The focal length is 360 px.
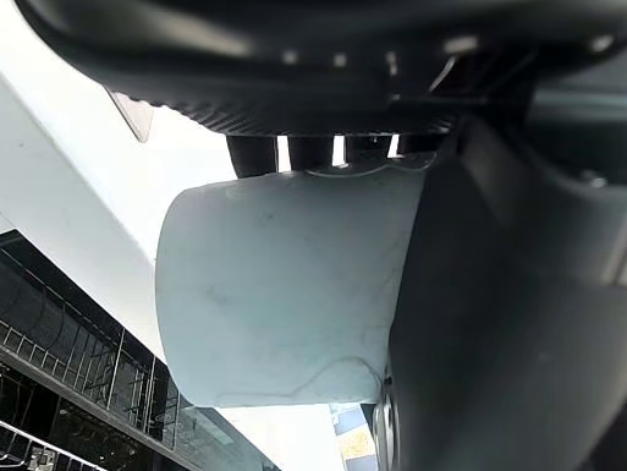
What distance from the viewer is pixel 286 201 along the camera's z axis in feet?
0.256

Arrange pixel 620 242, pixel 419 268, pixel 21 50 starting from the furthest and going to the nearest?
pixel 21 50, pixel 419 268, pixel 620 242

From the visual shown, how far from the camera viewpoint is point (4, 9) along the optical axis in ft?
0.490

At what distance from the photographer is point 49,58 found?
0.173 m

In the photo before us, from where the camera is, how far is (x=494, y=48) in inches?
1.88

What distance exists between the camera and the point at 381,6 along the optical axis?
45 mm

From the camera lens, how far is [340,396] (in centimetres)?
7.8

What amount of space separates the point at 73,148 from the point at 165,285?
0.406 feet

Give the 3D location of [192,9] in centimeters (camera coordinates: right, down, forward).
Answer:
(-1.5, -2.8, 4.7)

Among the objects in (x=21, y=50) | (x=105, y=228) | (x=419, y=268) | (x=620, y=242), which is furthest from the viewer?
(x=105, y=228)

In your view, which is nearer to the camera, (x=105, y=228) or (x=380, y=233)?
(x=380, y=233)

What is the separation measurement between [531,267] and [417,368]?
2.8cm

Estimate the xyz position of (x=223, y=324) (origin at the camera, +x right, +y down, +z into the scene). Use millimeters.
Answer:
(-19, 19, 77)

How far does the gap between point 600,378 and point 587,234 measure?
0.065ft

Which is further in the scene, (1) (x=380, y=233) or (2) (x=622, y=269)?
(1) (x=380, y=233)

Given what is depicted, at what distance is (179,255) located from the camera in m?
0.079

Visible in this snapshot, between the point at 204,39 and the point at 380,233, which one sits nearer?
the point at 204,39

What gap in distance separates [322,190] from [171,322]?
0.141ft

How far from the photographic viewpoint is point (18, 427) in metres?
0.363

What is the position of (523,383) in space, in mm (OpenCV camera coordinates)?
(30, 21, 50)

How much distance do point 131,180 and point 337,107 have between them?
18.9 cm

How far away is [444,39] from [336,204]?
0.036 meters

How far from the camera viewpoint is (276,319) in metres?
0.075
